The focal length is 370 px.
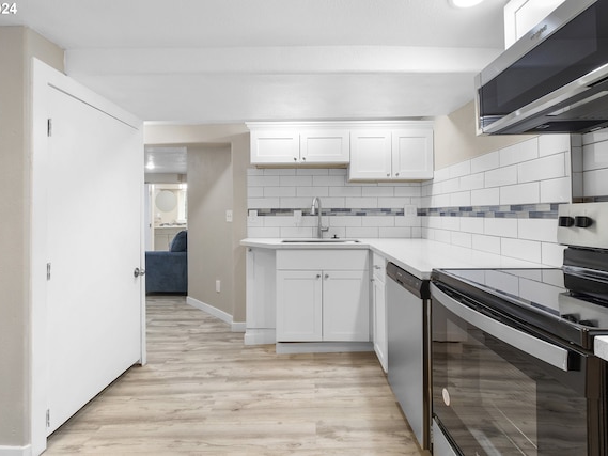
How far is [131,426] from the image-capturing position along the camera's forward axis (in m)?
2.04

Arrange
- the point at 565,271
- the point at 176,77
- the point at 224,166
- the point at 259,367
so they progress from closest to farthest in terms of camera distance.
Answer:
the point at 565,271 < the point at 176,77 < the point at 259,367 < the point at 224,166

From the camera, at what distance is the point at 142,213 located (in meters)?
2.89

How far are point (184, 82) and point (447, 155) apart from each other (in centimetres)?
207

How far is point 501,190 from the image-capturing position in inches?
84.3

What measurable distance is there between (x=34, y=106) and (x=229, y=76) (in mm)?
967

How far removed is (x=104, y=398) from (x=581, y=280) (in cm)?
265

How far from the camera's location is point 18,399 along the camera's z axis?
5.80 ft

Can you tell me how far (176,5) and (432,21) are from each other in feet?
3.96

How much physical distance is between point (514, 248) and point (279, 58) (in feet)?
5.50

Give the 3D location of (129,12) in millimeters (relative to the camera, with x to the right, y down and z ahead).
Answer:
(-804, -997, 1721)

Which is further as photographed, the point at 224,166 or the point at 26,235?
the point at 224,166

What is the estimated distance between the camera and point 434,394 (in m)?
1.54

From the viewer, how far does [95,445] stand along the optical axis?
6.14ft

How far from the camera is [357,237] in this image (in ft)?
11.9

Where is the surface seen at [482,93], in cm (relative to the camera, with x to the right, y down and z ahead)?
(71, -53, 146)

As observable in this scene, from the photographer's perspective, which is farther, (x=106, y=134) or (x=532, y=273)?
(x=106, y=134)

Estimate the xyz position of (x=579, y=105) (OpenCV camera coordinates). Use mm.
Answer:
(831, -370, 1100)

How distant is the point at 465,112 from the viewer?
2.65 metres

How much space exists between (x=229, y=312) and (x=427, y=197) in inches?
95.6

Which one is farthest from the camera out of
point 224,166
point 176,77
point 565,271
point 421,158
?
point 224,166

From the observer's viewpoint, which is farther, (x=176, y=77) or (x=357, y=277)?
(x=357, y=277)

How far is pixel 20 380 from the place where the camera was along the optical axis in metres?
1.77
